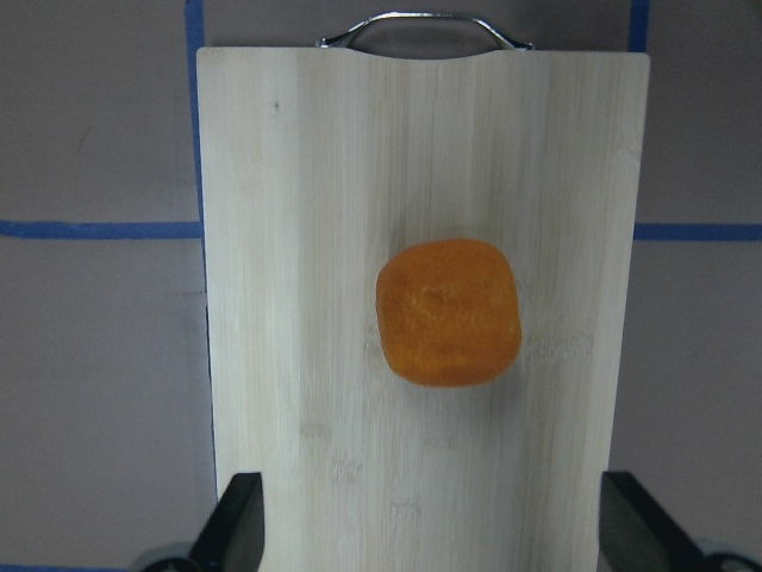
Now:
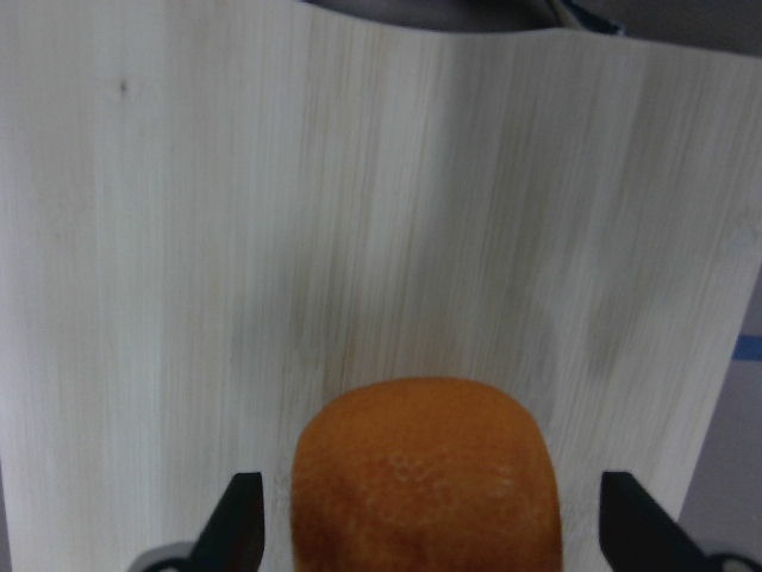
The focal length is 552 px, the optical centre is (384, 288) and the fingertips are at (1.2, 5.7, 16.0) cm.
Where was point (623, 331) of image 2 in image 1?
[561, 218]
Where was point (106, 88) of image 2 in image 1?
[268, 107]
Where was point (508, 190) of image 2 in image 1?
[482, 140]
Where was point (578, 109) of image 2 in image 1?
[514, 91]
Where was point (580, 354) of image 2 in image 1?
[538, 235]
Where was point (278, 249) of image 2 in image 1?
[359, 185]
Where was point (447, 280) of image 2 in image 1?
[453, 195]
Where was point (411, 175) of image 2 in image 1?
[427, 138]
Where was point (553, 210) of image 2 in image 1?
[508, 149]
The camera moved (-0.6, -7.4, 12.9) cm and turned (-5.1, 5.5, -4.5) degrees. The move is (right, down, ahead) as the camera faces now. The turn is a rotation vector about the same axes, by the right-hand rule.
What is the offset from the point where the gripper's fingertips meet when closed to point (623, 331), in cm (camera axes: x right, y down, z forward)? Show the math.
Match in image 1: (561, 218)
Lens distortion: small
Corrected for the turn = (561, 218) rotated by (5.1, -5.5, 4.5) degrees = (513, 182)
Shift in y = 182 − 331 = -149 px
Pixels from centre = 182 − 288 = -106 px
Depth = (focal length × move down − pixels from centre × move ahead) / shift = (552 × (-7.4) − (-106) × 12.9) / (-149) = (-4084.8 − (-1367.4)) / (-149) = -2717.4 / (-149) = 18.2 cm
Right of the camera = (x − centre x) × depth / focal length = (623 − 384) × 18.2 / 552 = 7.9 cm
Down from the camera = (y − centre y) × depth / focal length = (331 − 288) × 18.2 / 552 = 1.4 cm
Offset = (right, down, depth) − fingertips = (7.9, 1.4, 18.2) − (1.2, 5.7, 16.0) = (6.7, -4.3, 2.2) cm
Between the fingers? no
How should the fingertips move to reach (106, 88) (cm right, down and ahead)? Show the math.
Match in image 1: (268, 107)
Lens distortion: small
Corrected for the turn = (268, 107) rotated by (5.1, -5.5, 4.5) degrees = (224, 34)
Shift in x = 224 − 106 = 118 px
Pixels from centre = 224 − 384 = -160 px
Depth = (focal length × move right − pixels from centre × move ahead) / shift = (552 × (-0.6) − (-160) × 12.9) / 118 = (-331.2 − (-2064)) / 118 = 1732.8 / 118 = 14.7 cm
Right of the camera = (x − centre x) × depth / focal length = (106 − 384) × 14.7 / 552 = -7.4 cm
Down from the camera = (y − centre y) × depth / focal length = (88 − 288) × 14.7 / 552 = -5.3 cm
Offset = (right, down, depth) − fingertips = (-7.4, -5.3, 14.7) − (1.2, 5.7, 16.0) = (-8.6, -11.0, -1.3) cm
Between the fingers? no
